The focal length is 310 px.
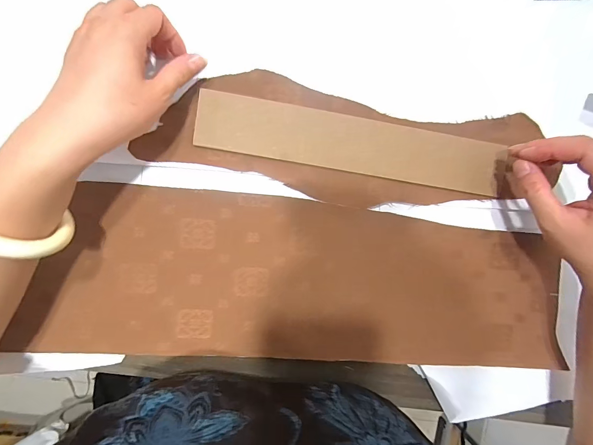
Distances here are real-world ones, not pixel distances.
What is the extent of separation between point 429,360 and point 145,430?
0.28m

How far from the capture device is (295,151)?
302mm

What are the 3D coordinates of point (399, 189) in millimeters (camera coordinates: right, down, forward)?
(106, -34, 317)

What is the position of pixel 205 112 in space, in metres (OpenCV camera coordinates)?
(-0.087, -0.105, 0.294)

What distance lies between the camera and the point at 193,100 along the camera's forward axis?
297mm

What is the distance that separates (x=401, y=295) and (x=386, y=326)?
0.04 m

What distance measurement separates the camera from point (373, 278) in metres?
0.33

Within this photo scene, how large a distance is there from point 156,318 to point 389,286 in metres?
0.24

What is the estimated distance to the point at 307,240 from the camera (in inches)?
12.38

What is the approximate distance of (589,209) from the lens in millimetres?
250

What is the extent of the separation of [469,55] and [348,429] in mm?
454

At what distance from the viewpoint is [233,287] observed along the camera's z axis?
0.32 meters

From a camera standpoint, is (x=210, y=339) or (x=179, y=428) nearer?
(x=179, y=428)

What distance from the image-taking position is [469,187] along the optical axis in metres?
0.32

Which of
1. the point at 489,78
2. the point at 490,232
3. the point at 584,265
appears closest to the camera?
the point at 584,265

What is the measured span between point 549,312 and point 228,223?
375 millimetres

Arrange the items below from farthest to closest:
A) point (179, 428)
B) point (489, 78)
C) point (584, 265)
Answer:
1. point (489, 78)
2. point (584, 265)
3. point (179, 428)

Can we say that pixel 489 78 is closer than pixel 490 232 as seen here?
No

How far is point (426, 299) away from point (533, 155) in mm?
170

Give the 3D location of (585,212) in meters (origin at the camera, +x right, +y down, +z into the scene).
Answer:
(0.237, -0.008, 0.252)

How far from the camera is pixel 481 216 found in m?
0.33

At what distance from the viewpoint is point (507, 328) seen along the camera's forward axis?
34.5 cm

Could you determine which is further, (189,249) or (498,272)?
(498,272)
